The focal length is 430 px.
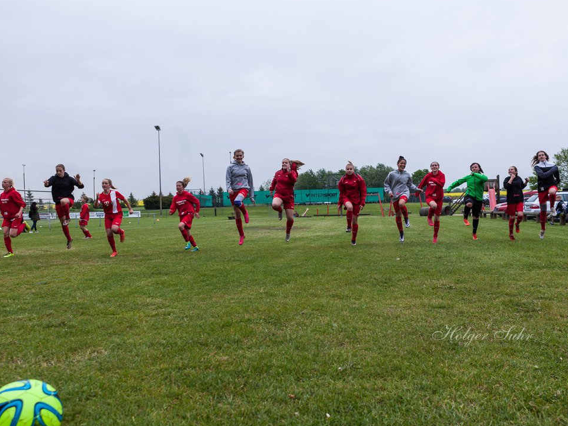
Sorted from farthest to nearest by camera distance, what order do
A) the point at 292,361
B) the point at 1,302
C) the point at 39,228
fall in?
the point at 39,228 → the point at 1,302 → the point at 292,361

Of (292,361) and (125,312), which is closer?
(292,361)

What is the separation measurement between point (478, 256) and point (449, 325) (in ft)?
16.9

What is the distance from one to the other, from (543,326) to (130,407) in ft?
12.9

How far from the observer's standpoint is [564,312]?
4770 millimetres

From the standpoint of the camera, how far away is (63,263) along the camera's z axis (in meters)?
9.83

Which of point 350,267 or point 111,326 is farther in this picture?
point 350,267

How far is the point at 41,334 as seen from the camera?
4.37 meters

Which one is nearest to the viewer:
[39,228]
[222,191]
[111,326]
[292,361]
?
[292,361]

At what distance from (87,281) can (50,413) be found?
5243 mm

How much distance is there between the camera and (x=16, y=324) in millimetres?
4747

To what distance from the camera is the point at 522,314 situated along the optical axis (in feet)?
15.6

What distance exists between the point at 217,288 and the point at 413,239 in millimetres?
8206

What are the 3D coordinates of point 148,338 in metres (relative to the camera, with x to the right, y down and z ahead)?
(-1.33, 1.23, 4.22)

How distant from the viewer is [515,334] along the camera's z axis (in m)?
4.14

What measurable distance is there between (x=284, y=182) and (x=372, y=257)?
343 cm

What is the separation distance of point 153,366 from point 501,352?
2.96 metres

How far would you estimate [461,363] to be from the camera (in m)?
3.47

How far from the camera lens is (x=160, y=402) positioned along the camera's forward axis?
2.94m

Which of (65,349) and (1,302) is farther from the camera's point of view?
(1,302)

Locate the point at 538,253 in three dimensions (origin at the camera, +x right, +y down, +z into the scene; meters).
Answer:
(5.52, 0.89, 9.15)

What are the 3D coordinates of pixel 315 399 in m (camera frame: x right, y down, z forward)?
(0.22, 1.29, 2.95)

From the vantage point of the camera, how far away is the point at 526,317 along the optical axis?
4647mm
